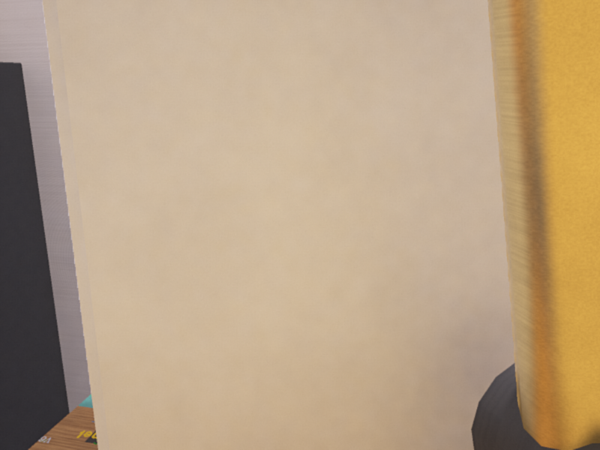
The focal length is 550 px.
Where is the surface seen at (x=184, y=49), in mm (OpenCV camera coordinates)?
(-70, -106, 335)

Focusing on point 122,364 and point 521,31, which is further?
point 122,364

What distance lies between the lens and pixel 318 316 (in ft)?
1.292

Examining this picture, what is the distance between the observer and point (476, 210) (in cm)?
39.3

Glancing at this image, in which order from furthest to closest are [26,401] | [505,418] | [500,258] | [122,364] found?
[26,401] → [500,258] → [122,364] → [505,418]

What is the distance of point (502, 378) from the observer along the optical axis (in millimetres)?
339

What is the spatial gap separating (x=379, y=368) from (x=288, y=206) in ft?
0.470

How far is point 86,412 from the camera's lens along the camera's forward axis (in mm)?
559

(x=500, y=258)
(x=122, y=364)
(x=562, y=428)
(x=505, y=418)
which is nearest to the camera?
(x=562, y=428)

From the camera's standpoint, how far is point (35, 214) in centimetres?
161.3

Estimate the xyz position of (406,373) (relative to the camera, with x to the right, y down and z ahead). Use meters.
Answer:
(0.080, 0.112, 0.417)

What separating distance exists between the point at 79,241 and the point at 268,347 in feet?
0.483

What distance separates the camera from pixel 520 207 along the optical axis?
0.259 m

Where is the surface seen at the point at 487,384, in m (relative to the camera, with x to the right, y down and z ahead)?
(0.146, 0.125, 0.432)

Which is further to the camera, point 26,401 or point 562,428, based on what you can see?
point 26,401

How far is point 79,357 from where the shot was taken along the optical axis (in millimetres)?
1741

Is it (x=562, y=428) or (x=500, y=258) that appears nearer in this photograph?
(x=562, y=428)

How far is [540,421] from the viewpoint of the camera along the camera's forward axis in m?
0.292

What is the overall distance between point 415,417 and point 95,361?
241 mm

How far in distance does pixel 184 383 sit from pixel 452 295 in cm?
20.4

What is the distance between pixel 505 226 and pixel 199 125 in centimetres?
19.2

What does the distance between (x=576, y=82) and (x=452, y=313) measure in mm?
225

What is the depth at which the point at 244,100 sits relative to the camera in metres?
0.348
